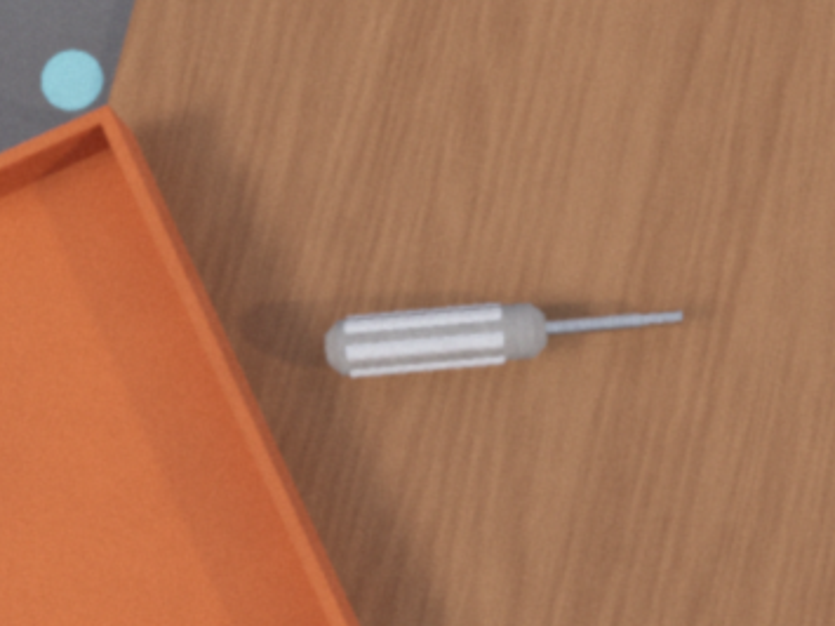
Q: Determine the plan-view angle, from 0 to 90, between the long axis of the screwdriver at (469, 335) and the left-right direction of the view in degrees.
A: 5°
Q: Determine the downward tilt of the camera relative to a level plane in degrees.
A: 80°
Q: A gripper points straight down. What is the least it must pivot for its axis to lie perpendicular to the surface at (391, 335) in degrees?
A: 8°
